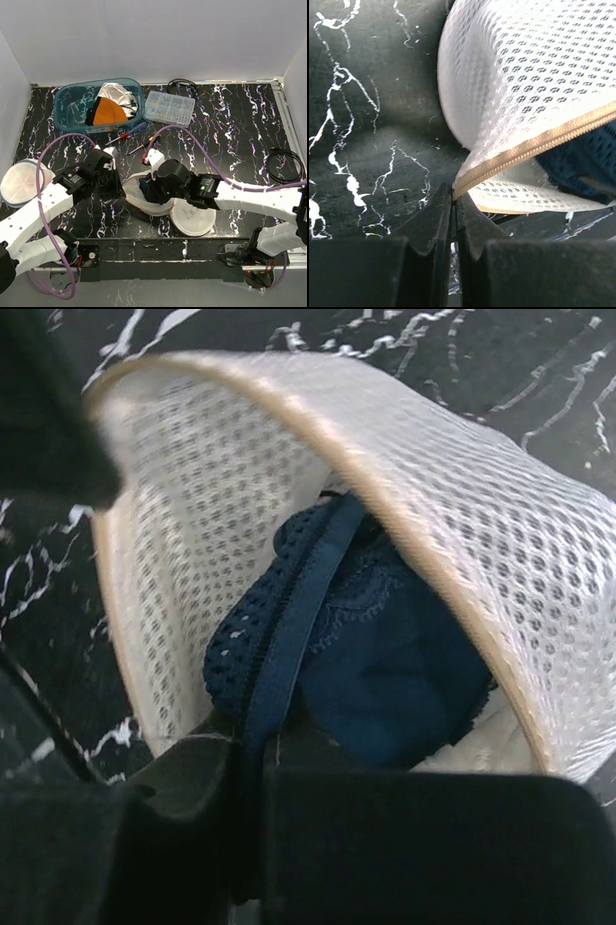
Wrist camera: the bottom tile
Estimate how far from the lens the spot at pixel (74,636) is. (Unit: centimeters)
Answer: 26.7
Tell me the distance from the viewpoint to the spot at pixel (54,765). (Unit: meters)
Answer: 0.271
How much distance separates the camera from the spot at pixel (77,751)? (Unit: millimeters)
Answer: 269
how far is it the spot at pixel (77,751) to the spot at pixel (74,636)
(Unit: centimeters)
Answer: 5.6
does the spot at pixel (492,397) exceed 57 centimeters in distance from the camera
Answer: No.
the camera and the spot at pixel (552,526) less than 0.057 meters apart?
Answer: No.
